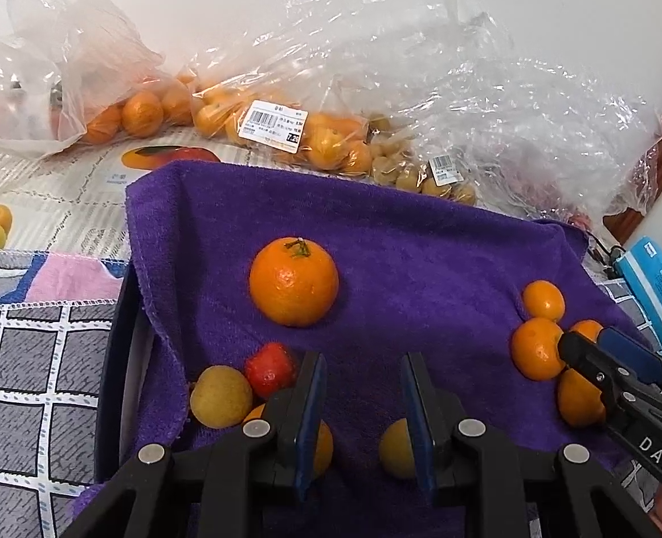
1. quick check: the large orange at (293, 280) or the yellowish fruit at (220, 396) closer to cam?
The yellowish fruit
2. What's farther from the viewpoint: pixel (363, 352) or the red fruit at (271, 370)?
Pixel (363, 352)
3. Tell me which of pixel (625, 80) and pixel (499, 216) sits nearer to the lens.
Pixel (499, 216)
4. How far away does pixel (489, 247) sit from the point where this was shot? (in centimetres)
Around 26.5cm
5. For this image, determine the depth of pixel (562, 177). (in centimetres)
Around 29.0cm
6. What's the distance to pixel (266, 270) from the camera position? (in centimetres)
Around 15.5cm
